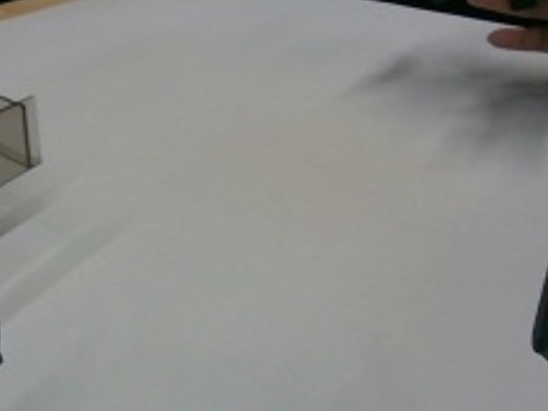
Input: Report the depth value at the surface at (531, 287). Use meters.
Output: 0.245 meters
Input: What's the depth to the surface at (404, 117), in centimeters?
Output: 37.7 centimeters
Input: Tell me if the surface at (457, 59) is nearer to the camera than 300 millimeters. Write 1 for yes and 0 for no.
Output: 0
